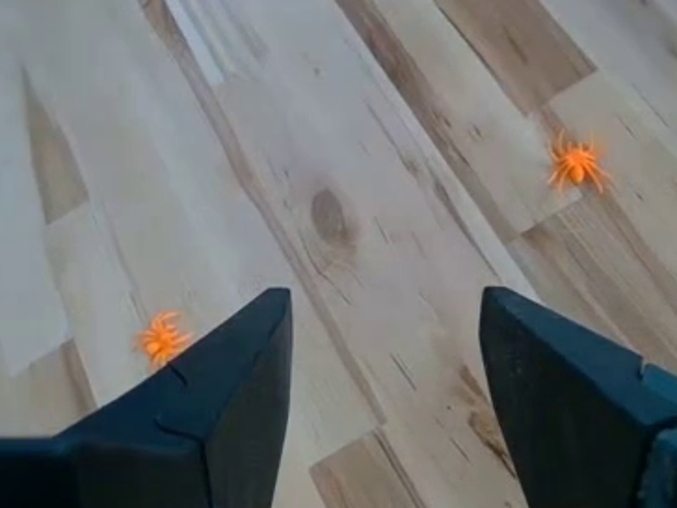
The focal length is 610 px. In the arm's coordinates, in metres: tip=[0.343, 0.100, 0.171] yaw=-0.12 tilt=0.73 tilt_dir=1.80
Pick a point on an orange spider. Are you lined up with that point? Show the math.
Orange spider: at (573, 155)
Where the gripper would land if it went straight down: (478, 368)
Offset right in the image ≈ 0.052 m
Offset up in the image ≈ 0.099 m
Image right, in the arm's axes = (cos(yaw), sin(yaw)) = (cos(-0.12), sin(-0.12)) = (0.993, -0.120)
Image up, in the arm's axes = (-sin(yaw), cos(yaw)) = (0.120, 0.993)
Move = offset right × image right + offset up × image up = 0.052 × (0.993, -0.120) + 0.099 × (0.120, 0.993) = (0.064, 0.092) m
Goal = tip + move = (0.343, 0.100) + (0.064, 0.092) = (0.407, 0.192) m
Distance to move = √(0.064² + 0.092²) = 0.112 m
Lined up (within 0.02 m)? 0.112 ≥ 0.02, so no
